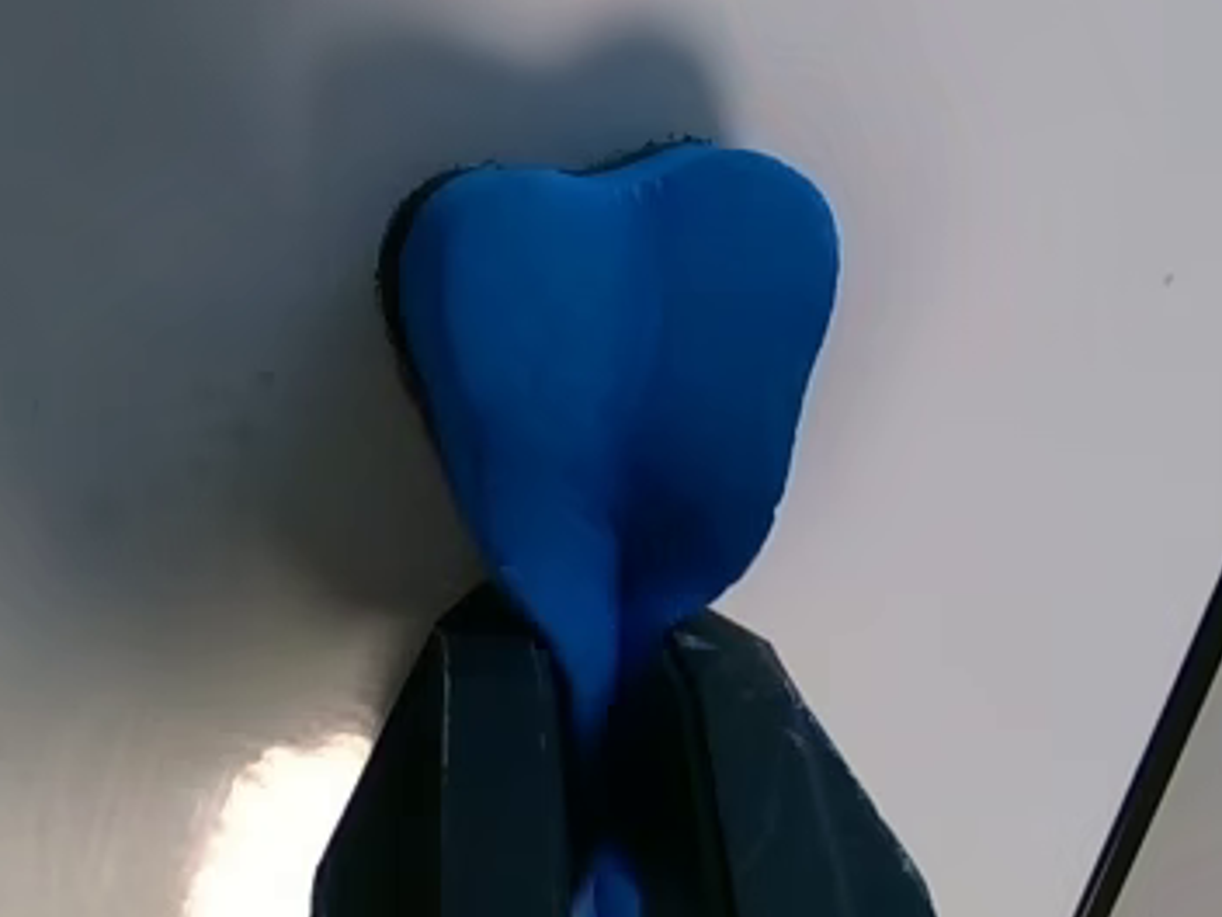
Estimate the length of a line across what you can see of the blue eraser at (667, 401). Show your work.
Physical size: about 3.3 cm
Edge pixels: (449, 488), (820, 342)
Apparent size = sqrt((820 - 449)^2 + (488 - 342)^2) = 399 px
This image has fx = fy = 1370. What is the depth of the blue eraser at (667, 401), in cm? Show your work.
Distance = focal length * physical size / apparent size = 1370 * 3.3 / 399 = 11.3 cm
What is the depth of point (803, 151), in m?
0.13
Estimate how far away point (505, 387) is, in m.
0.11
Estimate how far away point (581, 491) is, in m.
0.11
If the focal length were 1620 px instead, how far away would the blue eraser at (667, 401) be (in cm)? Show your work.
Distance = focal length * physical size / apparent size = 1620 * 3.3 / 399 = 13.4 cm
